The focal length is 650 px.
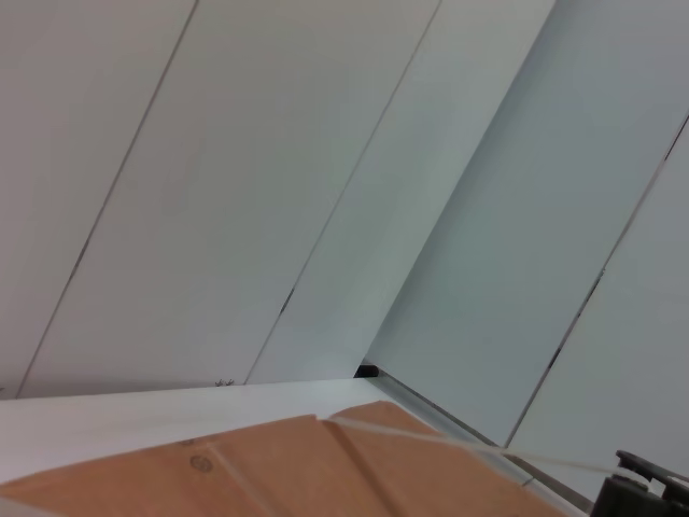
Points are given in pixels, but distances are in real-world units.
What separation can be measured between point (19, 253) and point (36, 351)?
0.108 m

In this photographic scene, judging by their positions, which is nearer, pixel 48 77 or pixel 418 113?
pixel 48 77

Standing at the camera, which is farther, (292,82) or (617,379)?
(617,379)

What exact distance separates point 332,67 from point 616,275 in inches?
24.44

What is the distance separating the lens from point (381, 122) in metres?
0.873

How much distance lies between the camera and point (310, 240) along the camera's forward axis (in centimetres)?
86.3

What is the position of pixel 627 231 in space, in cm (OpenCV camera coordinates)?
(47.3, -5.0, 108.1)

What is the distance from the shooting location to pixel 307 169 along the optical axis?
0.788 metres

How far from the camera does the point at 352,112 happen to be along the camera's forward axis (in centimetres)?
81.2

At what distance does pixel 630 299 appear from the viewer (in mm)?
1067

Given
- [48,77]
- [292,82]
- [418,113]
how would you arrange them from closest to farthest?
[48,77]
[292,82]
[418,113]

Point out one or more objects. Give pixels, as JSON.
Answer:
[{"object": "box", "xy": [280, 474]}, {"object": "taut strap", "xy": [484, 447]}]

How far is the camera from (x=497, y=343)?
1.155m

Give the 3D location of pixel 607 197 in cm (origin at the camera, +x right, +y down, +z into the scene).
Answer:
(44.8, -10.6, 109.7)

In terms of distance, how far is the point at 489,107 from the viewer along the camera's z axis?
1.111 metres

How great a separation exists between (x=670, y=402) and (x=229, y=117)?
812mm

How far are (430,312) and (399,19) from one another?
1.875ft

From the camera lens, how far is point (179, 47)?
0.578 meters
